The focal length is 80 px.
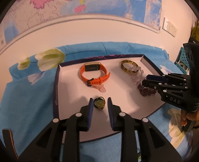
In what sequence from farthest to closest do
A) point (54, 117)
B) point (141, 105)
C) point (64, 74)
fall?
1. point (64, 74)
2. point (141, 105)
3. point (54, 117)

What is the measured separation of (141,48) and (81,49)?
0.922 feet

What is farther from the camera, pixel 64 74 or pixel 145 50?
pixel 145 50

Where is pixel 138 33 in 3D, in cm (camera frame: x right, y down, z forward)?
(17.4, -21.5, 27.2)

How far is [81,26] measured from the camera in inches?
8.20

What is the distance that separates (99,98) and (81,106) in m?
0.039

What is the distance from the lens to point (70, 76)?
0.188 meters

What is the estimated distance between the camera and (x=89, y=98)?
0.152 metres

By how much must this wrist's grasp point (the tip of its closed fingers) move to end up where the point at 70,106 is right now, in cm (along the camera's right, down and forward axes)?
(-5.7, 1.5, 0.5)

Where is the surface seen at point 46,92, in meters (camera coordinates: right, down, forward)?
(-0.127, 0.028, 0.150)

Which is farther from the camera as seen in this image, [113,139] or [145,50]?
[145,50]

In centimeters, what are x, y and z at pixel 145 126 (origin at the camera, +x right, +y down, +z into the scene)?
(4.2, 4.1, 5.1)

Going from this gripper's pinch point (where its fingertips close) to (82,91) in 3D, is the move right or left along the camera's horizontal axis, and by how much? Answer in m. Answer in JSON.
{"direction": "left", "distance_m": 0.038}

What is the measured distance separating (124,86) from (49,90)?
0.181 metres

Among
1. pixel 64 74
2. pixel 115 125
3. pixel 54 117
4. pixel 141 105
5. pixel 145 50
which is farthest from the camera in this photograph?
pixel 145 50

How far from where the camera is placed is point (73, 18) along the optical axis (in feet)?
0.583

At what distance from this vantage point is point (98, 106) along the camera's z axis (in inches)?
5.25

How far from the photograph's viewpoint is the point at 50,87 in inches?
6.30

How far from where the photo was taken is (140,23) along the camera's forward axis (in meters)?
0.234

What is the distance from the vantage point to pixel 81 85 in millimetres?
172

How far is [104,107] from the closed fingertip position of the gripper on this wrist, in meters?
0.019

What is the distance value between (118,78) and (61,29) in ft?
0.789

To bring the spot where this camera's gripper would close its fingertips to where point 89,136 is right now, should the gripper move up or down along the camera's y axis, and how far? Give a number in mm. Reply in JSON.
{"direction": "down", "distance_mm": 58}

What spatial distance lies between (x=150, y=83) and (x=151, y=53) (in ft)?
1.003

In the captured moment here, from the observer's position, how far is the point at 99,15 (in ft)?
0.626

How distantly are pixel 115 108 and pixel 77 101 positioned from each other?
8.6 centimetres
